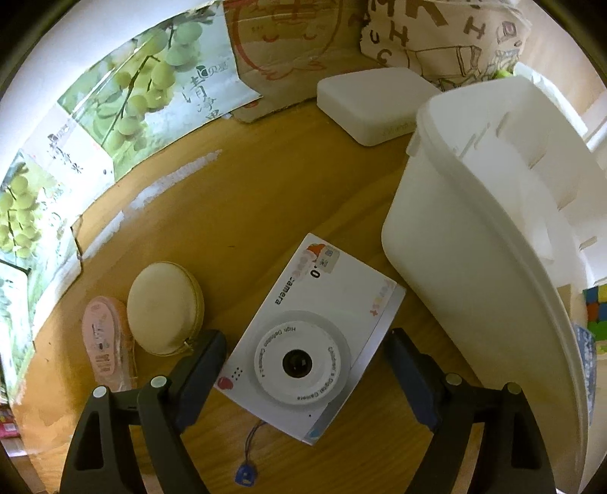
Prompt: What depth would a depth sensor at the camera report for the surface at x=410, y=248, in millimeters? Answer in JSON.
Response: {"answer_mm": 94}

Prompt: Checking: how far is the surface at x=427, y=258 from my camera right now, in millimeters? Answer in JSON.
Response: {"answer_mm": 87}

Prompt: Distance of the surface at x=205, y=167 from the lens, in millimeters? Answer in JSON.
Response: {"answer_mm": 148}

Prompt: How far from the camera would you say the surface at x=378, y=287 is, in millimeters? Answer in JSON.
Response: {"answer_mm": 104}

Prompt: Estimate how far from the lens the surface at x=345, y=229 is. Give it in millimeters. Answer in JSON.
Response: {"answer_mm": 133}

Prompt: By how much does the camera's distance to the surface at x=338, y=190 exceed its distance to the surface at x=430, y=103, in millimeters? Answer in JSON.
Response: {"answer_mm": 92}

Prompt: Based on this photo, what's the distance between the surface at x=205, y=167 and the surface at x=338, y=190, in millimeters? Answer in JSON.
Response: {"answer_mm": 98}

Prompt: how far between the surface at x=378, y=287 and the surface at x=427, y=258
Give it in millimeters. Answer in JSON.
Response: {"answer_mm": 27}

